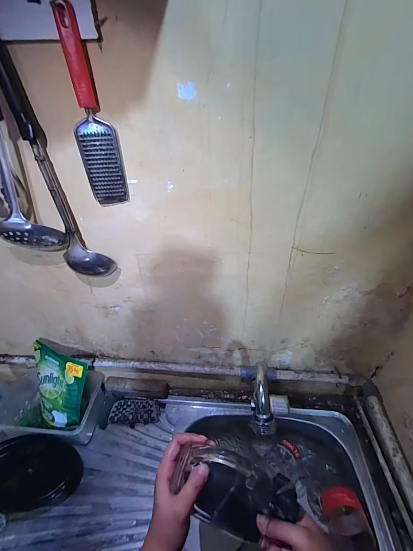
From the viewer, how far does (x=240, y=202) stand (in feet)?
1.424

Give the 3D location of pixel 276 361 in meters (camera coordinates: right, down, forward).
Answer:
(0.177, 0.217, 0.671)

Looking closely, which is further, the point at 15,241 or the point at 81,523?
the point at 81,523

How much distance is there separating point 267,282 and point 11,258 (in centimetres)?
52.0

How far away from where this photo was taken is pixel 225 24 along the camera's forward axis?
0.997 feet

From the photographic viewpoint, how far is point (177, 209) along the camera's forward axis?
1.475ft

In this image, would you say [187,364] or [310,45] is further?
[187,364]

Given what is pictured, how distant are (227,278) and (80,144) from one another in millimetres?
328

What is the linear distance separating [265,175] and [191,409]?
0.637 m

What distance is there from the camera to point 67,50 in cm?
31.6

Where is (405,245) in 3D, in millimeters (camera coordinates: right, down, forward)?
(338, -51, 452)

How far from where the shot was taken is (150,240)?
493 millimetres

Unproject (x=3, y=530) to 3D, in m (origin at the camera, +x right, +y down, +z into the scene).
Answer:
(-0.404, 0.509, 0.530)

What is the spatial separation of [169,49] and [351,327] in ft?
1.951

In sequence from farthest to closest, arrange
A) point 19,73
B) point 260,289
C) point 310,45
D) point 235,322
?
point 235,322 > point 260,289 > point 19,73 > point 310,45

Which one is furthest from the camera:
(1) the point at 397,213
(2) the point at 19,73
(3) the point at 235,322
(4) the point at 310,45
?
(3) the point at 235,322

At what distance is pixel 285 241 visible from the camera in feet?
1.531

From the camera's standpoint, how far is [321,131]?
36.3 centimetres

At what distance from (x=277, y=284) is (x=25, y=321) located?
2.011 feet

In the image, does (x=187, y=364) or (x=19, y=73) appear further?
(x=187, y=364)

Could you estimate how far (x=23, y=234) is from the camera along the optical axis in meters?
0.411

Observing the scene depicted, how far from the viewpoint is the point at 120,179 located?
415 mm

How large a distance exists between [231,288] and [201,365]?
0.837 ft
